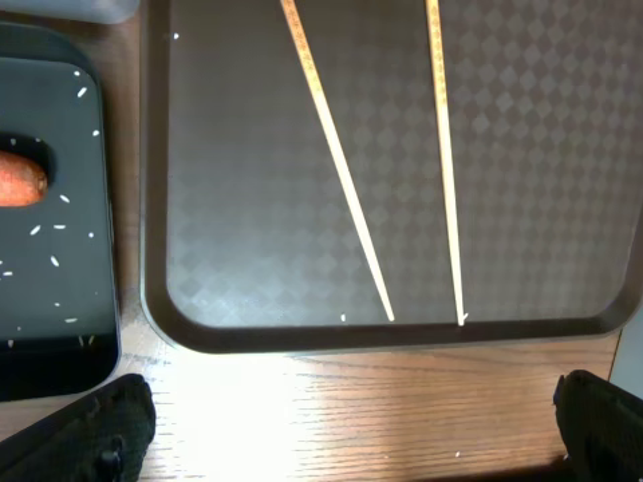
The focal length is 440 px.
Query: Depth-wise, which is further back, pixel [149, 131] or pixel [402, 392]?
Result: pixel [402, 392]
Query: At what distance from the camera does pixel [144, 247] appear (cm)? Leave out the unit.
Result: 26.4
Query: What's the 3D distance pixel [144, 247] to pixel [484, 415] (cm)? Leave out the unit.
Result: 30.6
